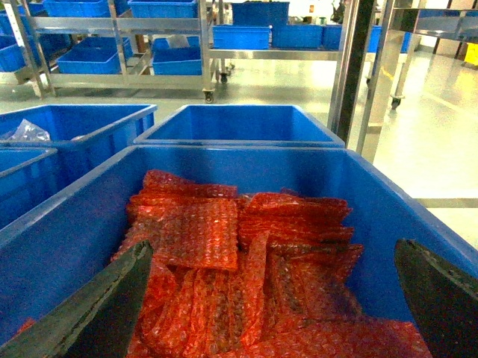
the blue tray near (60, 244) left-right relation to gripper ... left
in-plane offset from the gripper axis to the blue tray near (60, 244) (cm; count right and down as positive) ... (-18.0, 11.4)
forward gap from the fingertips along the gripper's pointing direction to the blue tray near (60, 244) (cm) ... 13.1
